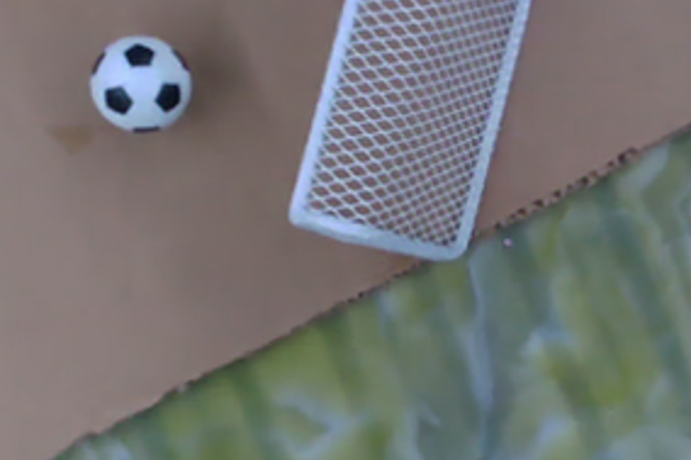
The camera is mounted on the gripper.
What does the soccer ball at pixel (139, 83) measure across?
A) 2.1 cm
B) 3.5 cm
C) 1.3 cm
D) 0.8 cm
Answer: B) 3.5 cm
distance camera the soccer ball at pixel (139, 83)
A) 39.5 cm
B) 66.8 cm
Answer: A) 39.5 cm
